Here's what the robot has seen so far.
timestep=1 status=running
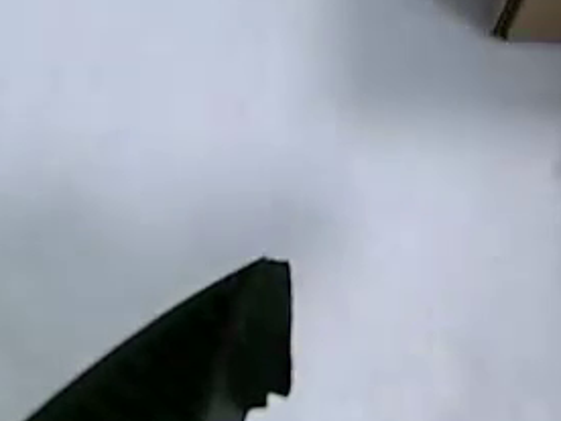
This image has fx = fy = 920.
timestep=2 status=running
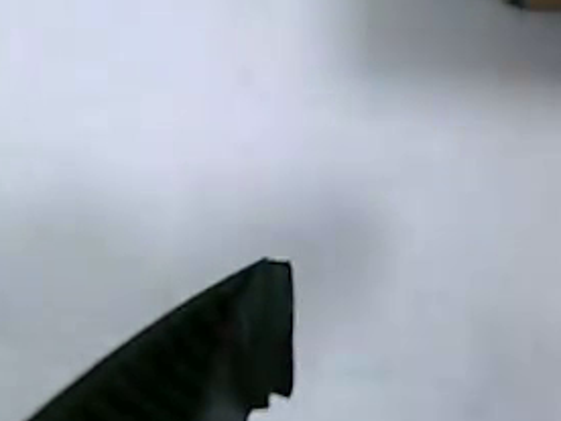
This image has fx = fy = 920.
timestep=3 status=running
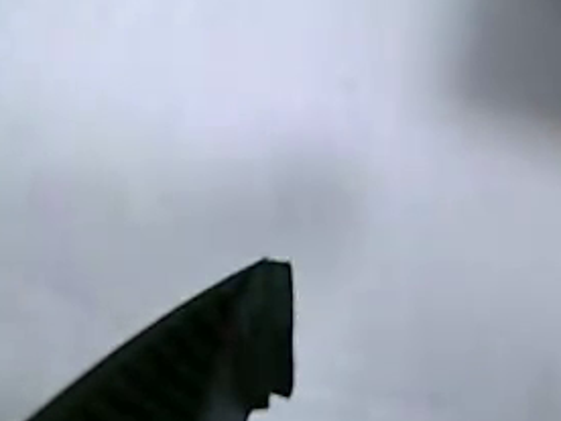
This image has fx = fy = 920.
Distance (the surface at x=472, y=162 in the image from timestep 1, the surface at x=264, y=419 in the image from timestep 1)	2.7 in
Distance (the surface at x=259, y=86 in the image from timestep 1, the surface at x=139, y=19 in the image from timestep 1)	1.2 in
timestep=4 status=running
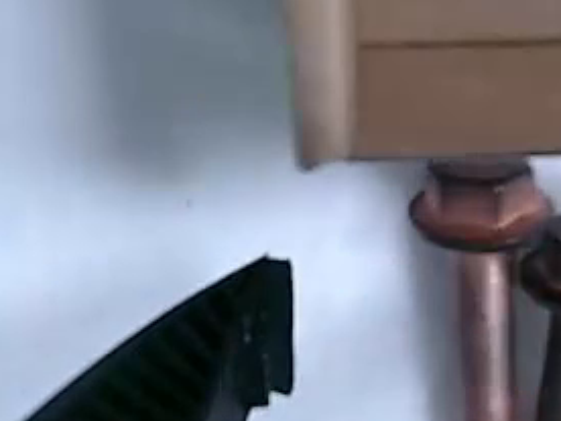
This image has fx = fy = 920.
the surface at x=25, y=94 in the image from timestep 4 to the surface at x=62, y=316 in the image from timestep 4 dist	1.5 in
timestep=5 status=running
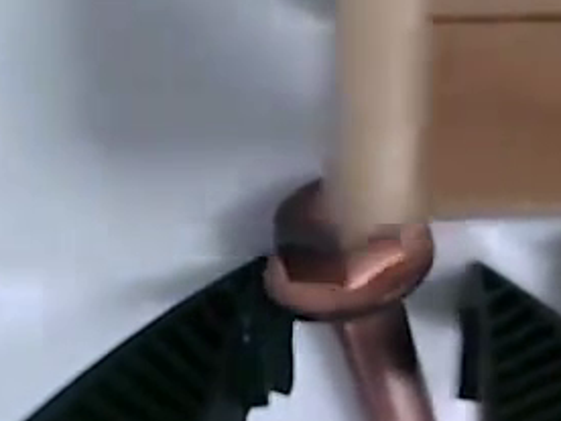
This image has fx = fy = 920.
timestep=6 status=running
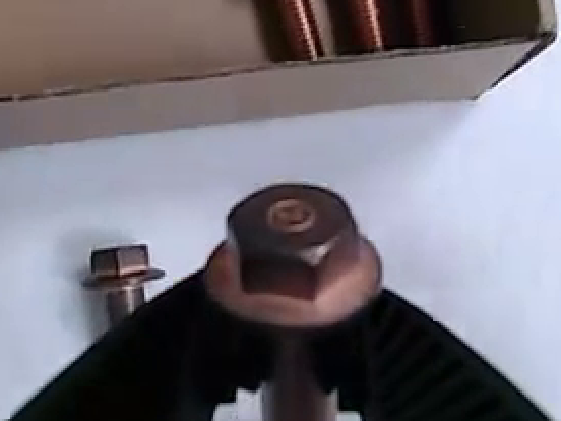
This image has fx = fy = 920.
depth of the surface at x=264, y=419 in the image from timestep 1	7.2 in
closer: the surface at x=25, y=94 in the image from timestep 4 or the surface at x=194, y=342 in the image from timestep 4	The surface at x=194, y=342 in the image from timestep 4
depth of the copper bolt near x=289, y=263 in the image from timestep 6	4.4 in
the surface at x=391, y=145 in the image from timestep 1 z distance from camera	7.8 in
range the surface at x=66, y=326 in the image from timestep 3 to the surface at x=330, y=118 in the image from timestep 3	2.6 in
